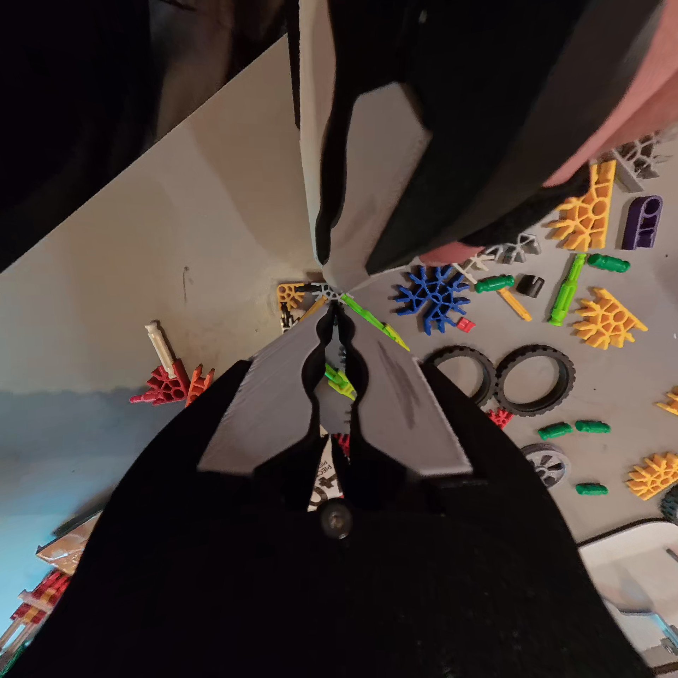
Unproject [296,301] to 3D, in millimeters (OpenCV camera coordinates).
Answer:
(-23, -20, 154)

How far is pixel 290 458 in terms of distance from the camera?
67mm

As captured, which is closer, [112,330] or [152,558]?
[152,558]

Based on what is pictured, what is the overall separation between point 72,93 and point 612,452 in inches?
15.59

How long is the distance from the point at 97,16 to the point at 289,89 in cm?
13.4

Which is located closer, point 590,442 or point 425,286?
point 425,286

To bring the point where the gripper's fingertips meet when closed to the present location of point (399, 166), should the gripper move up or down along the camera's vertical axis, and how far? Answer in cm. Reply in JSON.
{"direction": "up", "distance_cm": 1.8}

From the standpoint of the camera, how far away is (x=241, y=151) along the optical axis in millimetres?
130

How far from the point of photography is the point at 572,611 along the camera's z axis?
43 mm

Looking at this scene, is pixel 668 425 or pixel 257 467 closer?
pixel 257 467

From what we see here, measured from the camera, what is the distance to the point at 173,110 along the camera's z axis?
0.209 metres

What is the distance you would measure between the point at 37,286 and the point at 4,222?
0.072 meters

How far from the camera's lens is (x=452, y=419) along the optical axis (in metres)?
0.076

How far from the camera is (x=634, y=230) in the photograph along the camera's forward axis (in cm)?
13.5

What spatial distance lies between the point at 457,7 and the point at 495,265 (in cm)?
13.1

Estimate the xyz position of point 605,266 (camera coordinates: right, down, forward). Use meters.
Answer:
(0.132, -0.036, 0.141)

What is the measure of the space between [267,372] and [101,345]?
0.136 meters

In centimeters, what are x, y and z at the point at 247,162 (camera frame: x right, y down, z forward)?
(-4.2, -8.1, 13.2)

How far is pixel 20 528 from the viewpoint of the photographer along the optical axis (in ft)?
0.717

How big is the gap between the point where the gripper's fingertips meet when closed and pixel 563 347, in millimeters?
129

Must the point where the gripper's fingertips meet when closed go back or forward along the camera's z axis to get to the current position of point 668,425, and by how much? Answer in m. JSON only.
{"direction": "forward", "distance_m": 0.027}

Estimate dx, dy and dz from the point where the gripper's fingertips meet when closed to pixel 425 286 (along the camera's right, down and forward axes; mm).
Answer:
(44, -12, -8)

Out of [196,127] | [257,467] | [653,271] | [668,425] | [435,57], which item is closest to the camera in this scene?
[435,57]

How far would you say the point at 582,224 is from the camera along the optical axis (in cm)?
13.7

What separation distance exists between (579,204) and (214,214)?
6.74 inches

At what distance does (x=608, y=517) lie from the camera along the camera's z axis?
0.687 ft

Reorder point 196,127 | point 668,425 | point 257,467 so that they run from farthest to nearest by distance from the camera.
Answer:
1. point 668,425
2. point 196,127
3. point 257,467
